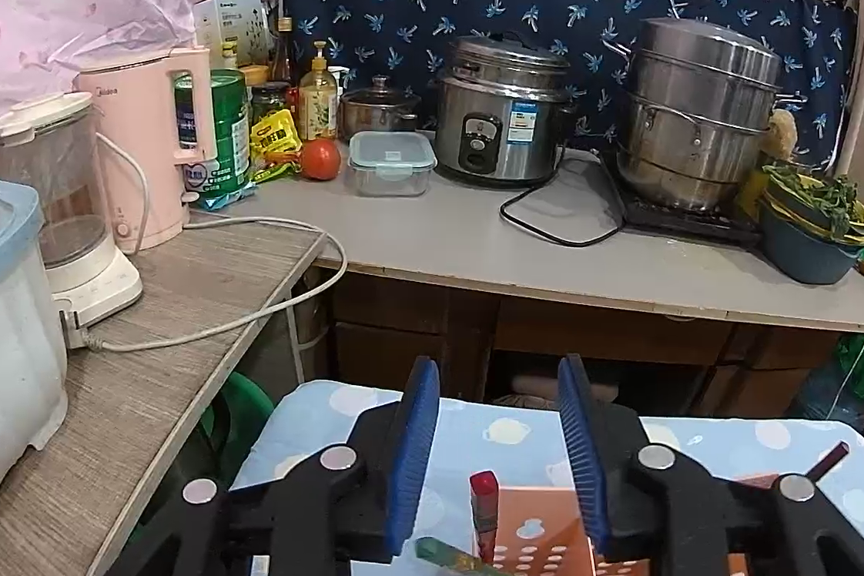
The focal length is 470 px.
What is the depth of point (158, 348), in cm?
35.8
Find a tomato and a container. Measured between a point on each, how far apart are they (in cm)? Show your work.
Tomato: pixel (322, 159), depth ≈ 80.2 cm
Container: pixel (390, 162), depth ≈ 75.8 cm
Offset across the image ≈ 13.9 cm
Depth offset = 80.2 - 75.8 = 4.4 cm
Straight-line distance = √(offset across the image² + depth offset²) = √(13.9² + 4.4²) = 14.6 cm
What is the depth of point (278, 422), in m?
0.399
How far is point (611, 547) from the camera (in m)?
0.061
